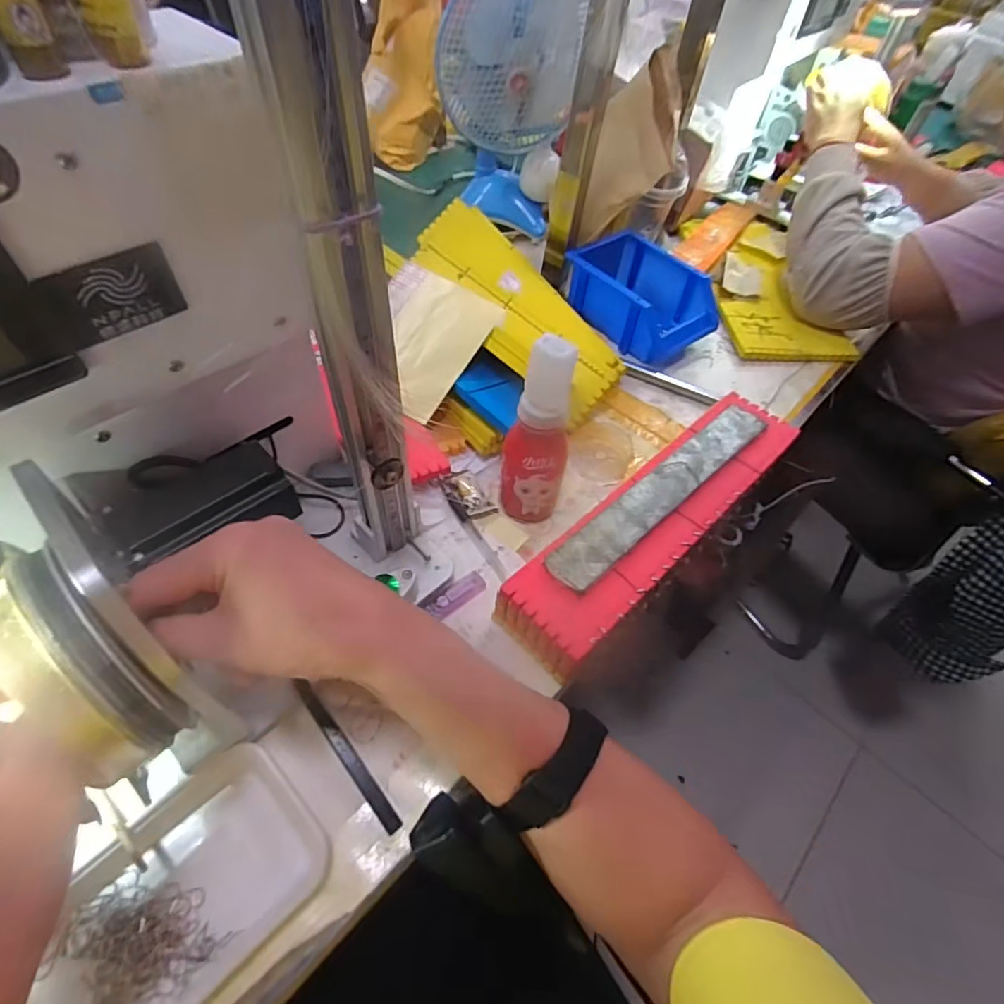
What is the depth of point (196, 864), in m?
0.318
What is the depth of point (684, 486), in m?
0.470
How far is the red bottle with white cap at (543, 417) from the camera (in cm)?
46.7
